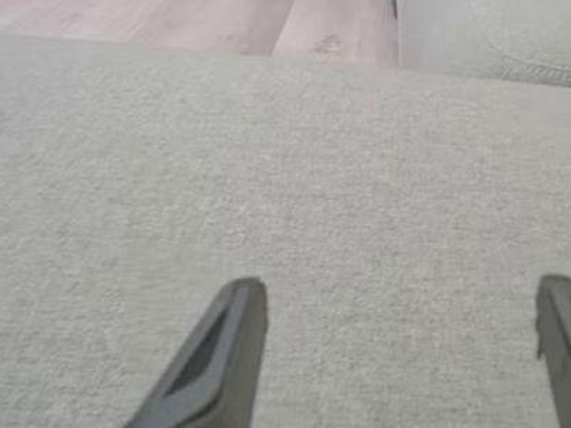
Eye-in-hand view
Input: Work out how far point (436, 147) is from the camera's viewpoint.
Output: 315 millimeters
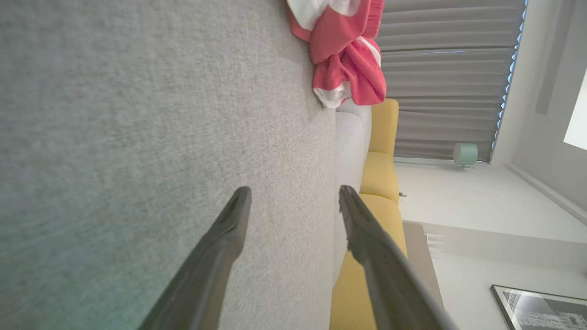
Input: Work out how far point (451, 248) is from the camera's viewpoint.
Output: 1882 millimeters
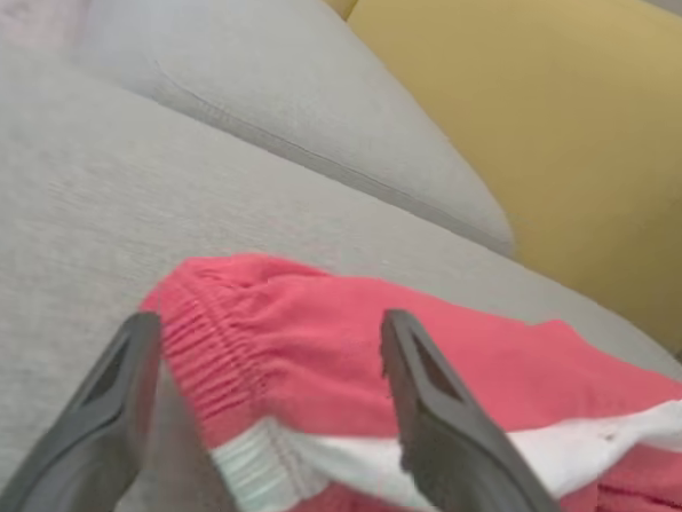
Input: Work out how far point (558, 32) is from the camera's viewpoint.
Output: 937 millimeters
